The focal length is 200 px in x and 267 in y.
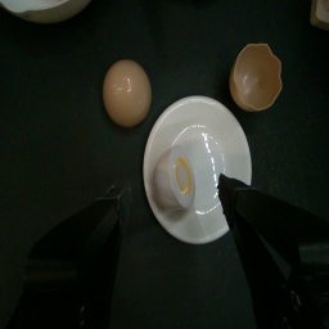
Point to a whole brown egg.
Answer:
(126, 92)

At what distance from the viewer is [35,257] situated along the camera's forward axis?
0.071m

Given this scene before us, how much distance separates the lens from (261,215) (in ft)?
0.305

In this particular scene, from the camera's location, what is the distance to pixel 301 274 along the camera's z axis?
0.071 meters

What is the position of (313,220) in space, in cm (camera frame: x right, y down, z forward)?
(6.1, 1.8, 8.3)

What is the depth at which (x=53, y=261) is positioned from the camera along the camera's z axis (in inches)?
2.76

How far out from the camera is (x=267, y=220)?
88mm

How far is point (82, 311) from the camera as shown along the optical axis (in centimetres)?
7.4

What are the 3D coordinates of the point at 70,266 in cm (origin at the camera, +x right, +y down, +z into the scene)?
(-3.3, 2.7, 7.0)

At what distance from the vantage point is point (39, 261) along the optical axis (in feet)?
0.230

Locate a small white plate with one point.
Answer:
(206, 129)

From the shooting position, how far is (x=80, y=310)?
0.236 feet
